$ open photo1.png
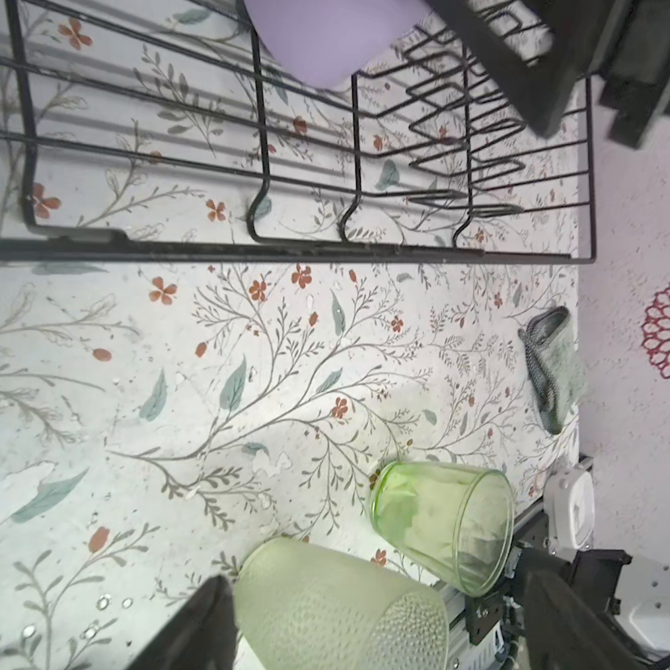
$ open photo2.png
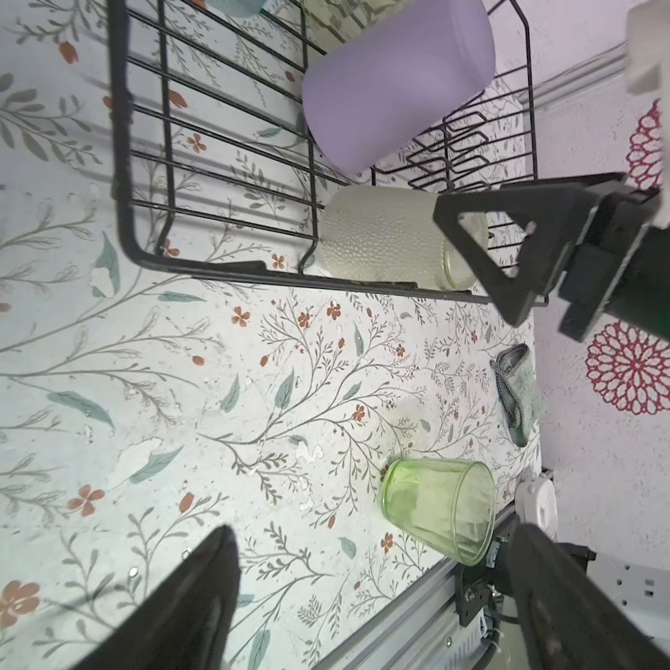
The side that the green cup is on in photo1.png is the right.
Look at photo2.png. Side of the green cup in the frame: right.
